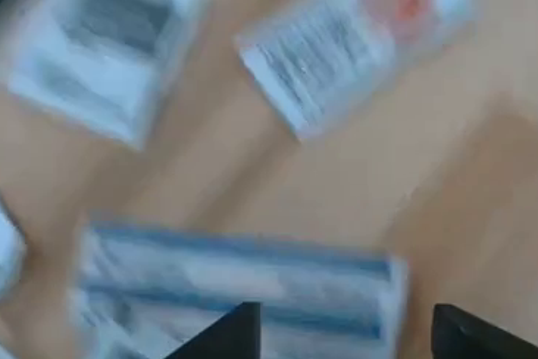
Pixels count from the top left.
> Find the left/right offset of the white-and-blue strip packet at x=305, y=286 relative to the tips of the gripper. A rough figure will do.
Left 1 cm.
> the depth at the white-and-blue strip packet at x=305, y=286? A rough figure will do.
12 cm.
